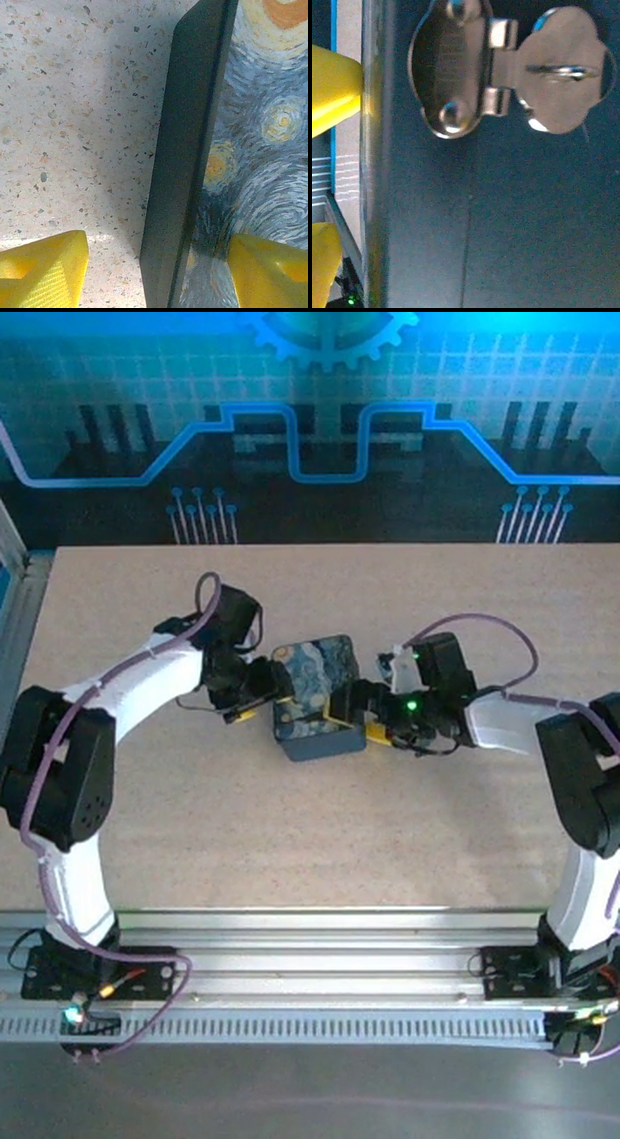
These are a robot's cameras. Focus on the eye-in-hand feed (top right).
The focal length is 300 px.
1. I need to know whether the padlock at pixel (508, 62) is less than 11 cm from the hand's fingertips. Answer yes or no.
Yes.
